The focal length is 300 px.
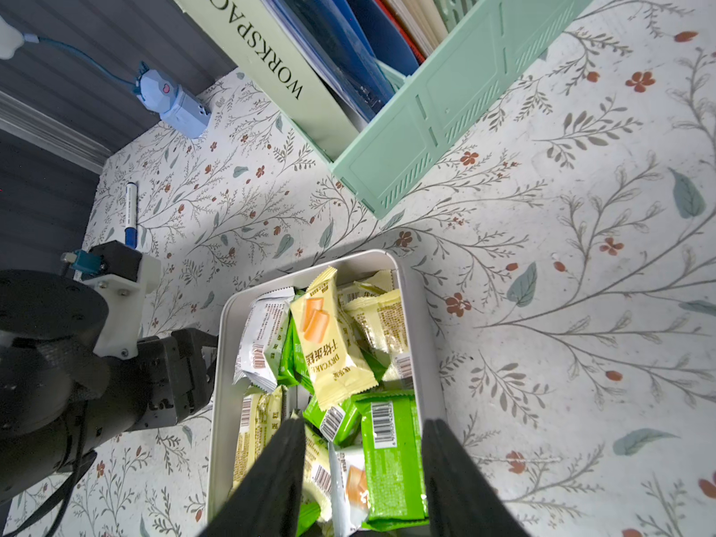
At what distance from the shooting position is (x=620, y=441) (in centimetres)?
17.8

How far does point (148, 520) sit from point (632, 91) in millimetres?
607

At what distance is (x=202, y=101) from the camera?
58.4cm

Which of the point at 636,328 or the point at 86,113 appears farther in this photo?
the point at 86,113

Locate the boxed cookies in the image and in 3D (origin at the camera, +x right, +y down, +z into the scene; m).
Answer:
(328, 343), at (-0.021, 0.050, 0.219)

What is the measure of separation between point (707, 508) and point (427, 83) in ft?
0.945

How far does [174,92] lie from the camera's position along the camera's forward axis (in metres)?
0.497

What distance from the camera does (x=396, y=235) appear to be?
29.3 cm

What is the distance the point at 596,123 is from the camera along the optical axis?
9.05 inches

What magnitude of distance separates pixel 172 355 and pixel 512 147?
341 millimetres

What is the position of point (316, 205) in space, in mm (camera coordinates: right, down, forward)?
(-49, -70, 357)

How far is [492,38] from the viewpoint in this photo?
22.7cm

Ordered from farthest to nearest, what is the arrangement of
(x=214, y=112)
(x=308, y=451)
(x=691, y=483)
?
(x=214, y=112) → (x=308, y=451) → (x=691, y=483)

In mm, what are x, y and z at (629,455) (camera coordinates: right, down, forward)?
(160, 102, 175)

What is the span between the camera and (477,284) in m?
0.243

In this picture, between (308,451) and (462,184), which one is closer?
(308,451)

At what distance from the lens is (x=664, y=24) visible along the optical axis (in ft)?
0.737

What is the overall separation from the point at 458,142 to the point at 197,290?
0.375m

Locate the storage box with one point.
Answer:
[420,325]
